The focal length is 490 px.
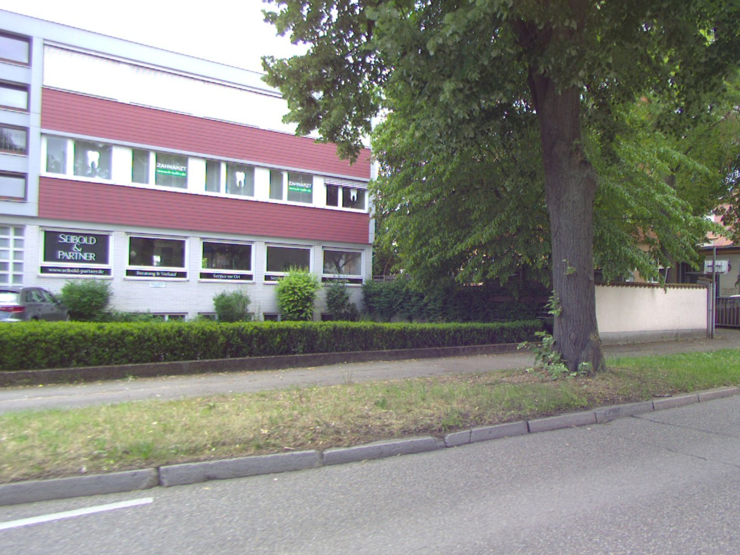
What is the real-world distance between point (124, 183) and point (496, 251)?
14332mm

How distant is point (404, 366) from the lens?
866 centimetres

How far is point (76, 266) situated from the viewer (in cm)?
1856

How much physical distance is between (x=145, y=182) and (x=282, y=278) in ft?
20.7

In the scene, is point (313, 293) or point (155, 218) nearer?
point (155, 218)

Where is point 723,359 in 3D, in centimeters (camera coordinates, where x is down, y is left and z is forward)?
(145, -649, 875)

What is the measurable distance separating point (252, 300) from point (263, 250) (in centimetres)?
216

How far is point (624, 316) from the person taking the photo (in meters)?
14.5

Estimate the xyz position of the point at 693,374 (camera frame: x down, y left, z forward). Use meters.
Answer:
(1.53, -5.27, 7.78)

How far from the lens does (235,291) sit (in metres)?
20.4

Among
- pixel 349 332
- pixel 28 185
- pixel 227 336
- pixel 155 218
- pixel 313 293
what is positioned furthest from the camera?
pixel 313 293

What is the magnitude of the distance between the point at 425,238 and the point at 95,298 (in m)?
12.0

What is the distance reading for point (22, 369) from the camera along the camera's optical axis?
7663 millimetres

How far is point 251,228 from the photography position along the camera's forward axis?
21580 millimetres

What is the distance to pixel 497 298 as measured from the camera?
15.5 metres

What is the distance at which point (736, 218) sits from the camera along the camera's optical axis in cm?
2473

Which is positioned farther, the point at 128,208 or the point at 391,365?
the point at 128,208

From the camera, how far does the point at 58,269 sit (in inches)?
722

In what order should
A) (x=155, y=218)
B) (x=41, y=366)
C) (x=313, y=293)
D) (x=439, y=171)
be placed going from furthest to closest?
(x=313, y=293)
(x=155, y=218)
(x=439, y=171)
(x=41, y=366)

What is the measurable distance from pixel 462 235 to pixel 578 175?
535 cm

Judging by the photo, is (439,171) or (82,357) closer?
(82,357)

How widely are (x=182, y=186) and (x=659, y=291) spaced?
58.3 feet

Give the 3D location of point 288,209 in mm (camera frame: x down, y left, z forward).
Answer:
(-2889, 3583, 22143)
